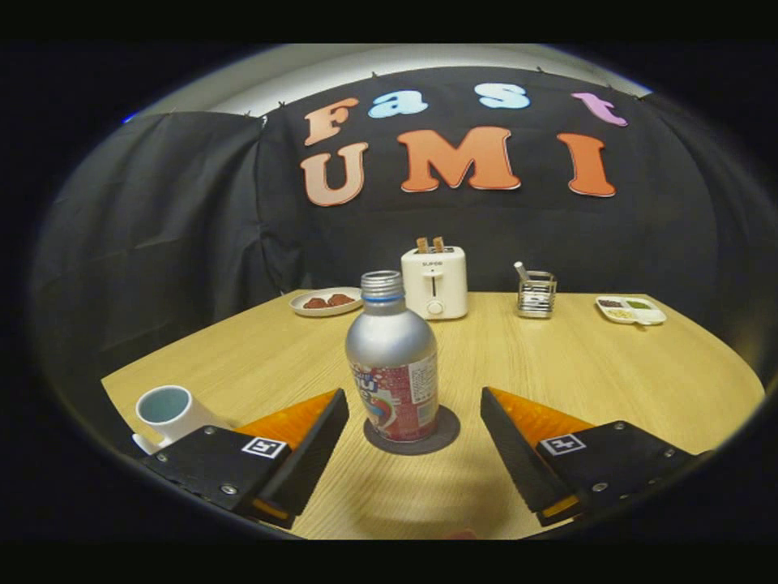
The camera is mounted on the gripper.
Taking depth into account, what's the distance between the white toaster near (434,281) and the dark round coaster near (446,431)? I need it in centimetres. Roughly is fine.
39 cm.

Jaw opening for the bottle near (392,360)? I need it in centimetres. Roughly is fine.
7 cm.

Distance, the tabletop near (609,381) to the bottle near (392,360)? I need it in centimetres. Roughly is fine.
34 cm.

How much distance separates the camera from the white toaster near (434,281)? I need it in centimetres. Roughly is fine.
57 cm.

Which is at a greater distance from the camera, the tabletop near (609,381) or the bottle near (392,360)?
The tabletop.

